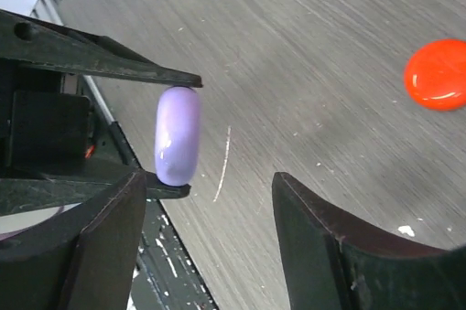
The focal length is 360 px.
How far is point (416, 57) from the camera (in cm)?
25.4
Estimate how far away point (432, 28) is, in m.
0.26
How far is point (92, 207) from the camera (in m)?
0.10
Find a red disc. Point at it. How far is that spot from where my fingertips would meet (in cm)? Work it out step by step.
Where the fingertips would meet: pixel (208, 177), depth: about 14.9 cm
Red disc: pixel (445, 73), depth: about 24.0 cm
Forward = object depth - fingertip depth = 24.0 - 14.9 = 9.1 cm
Right of the fingertips: about 15.8 cm
Down from the fingertips: about -5.9 cm
Straight-line distance = sqrt(forward^2 + right^2 + down^2) = sqrt(9.1^2 + 15.8^2 + (-5.9)^2) = 19.2 cm
